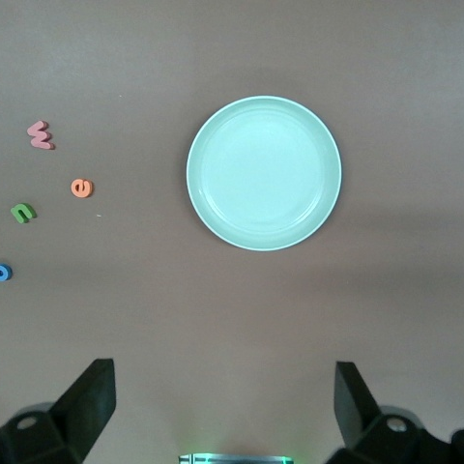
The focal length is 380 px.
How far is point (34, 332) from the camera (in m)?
0.57
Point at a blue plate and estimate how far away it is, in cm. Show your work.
Location: (264, 166)
Edges: (209, 118), (318, 227)
Apparent size = √((318 - 209)² + (227 - 118)²) = 154 px
Physical size ≈ 19.8 cm
Depth = focal length × physical size / apparent size = 380 × 19.8 / 154 = 48.9 cm
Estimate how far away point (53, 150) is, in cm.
49.4
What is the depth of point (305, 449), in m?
0.63
